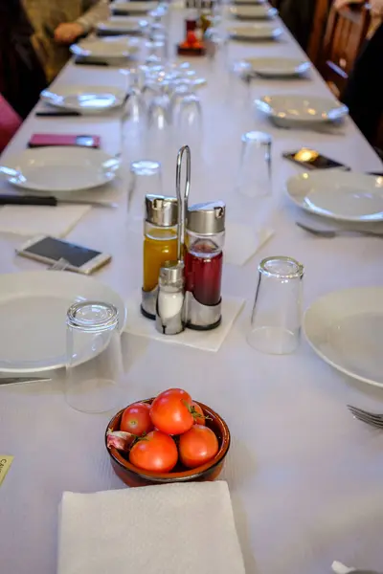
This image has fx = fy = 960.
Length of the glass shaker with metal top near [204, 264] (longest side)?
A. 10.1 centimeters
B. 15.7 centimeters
B.
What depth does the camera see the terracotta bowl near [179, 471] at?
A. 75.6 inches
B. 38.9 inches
B.
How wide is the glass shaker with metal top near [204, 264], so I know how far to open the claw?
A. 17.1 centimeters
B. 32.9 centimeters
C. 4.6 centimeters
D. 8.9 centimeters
C.
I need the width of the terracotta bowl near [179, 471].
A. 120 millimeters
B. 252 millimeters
A.
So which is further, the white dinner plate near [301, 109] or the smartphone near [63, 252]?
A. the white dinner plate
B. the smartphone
A.
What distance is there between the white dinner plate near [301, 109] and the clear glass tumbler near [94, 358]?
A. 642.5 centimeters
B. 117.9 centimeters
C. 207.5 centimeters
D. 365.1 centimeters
B.
